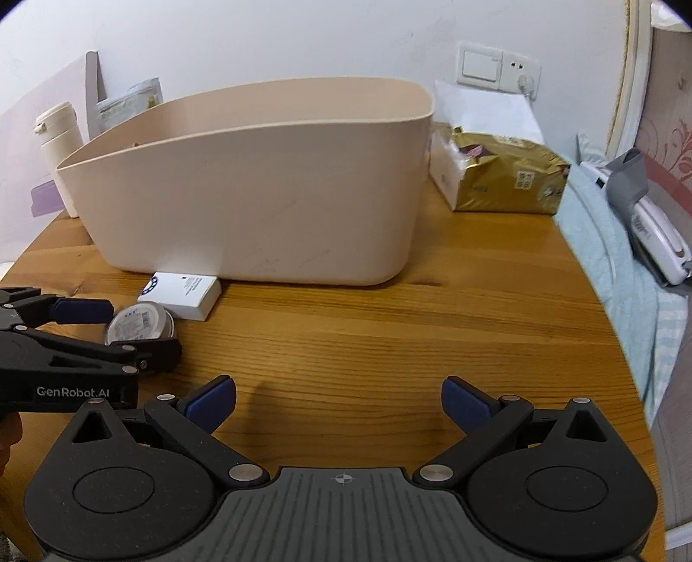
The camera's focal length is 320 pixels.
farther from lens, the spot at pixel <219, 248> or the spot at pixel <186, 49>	The spot at pixel <186, 49>
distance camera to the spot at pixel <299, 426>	16 centimetres
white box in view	Yes
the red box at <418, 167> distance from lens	Not visible
